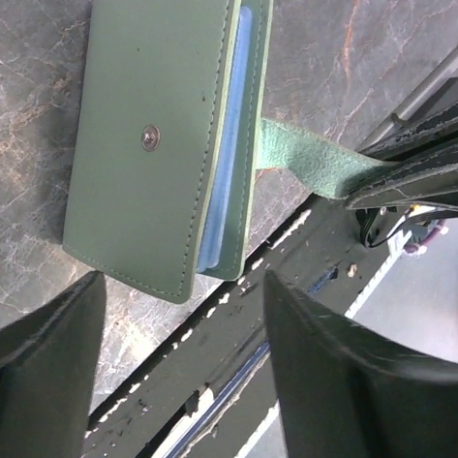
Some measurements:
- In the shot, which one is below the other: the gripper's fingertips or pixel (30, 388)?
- Pixel (30, 388) appears below the gripper's fingertips in the shot.
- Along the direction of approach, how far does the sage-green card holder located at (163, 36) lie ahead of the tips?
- The sage-green card holder located at (163, 36) is 5.7 centimetres ahead.
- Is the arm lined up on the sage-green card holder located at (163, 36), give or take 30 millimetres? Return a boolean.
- false
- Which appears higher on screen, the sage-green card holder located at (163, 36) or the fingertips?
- In the picture, the sage-green card holder located at (163, 36) appears higher than the fingertips.
